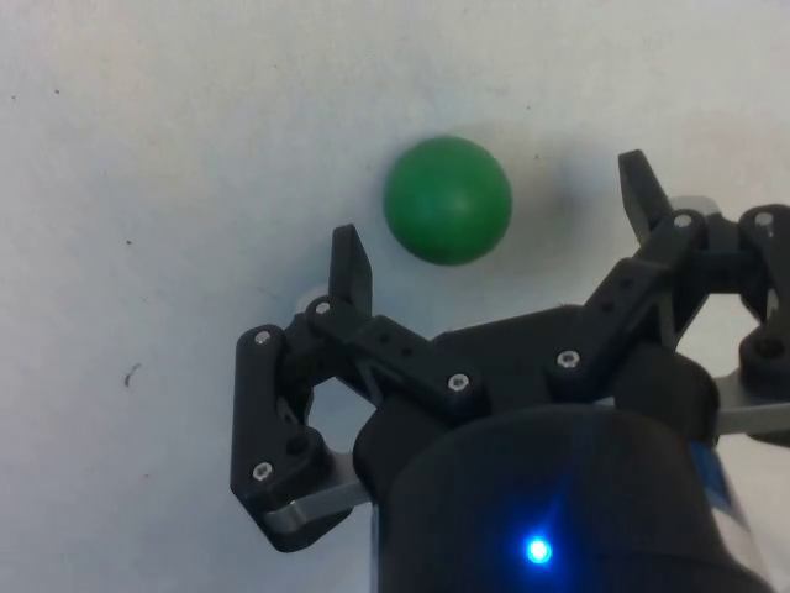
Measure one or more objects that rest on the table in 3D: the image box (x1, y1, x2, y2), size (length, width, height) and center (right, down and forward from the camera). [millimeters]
1. green ball: [384, 136, 512, 266]; [41, 35, 39]; [17, -37, 256] mm

